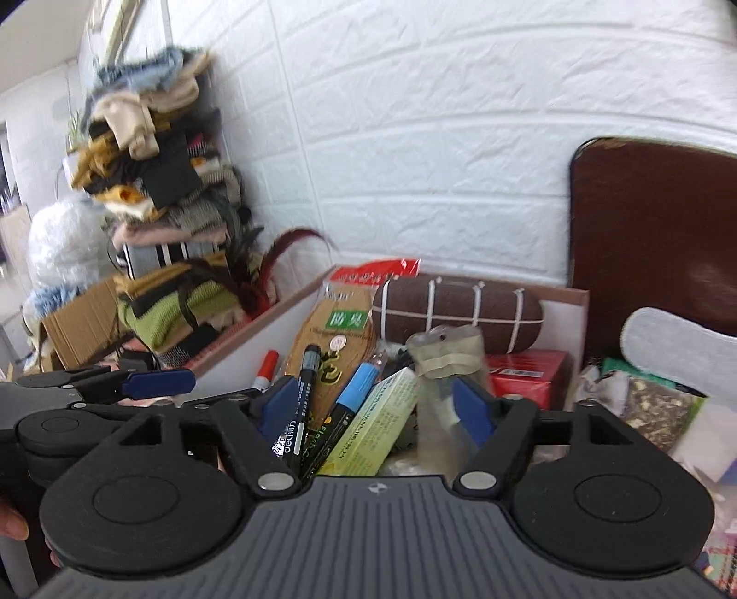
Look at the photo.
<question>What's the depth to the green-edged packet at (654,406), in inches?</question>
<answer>7.3in</answer>
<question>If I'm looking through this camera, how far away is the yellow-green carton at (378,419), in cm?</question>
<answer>20.8cm</answer>
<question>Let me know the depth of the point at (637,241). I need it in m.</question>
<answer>0.218m</answer>
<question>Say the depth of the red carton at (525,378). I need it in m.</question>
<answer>0.213m</answer>
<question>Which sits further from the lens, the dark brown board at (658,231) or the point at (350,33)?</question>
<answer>the point at (350,33)</answer>
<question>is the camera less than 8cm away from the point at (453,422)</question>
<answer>no</answer>
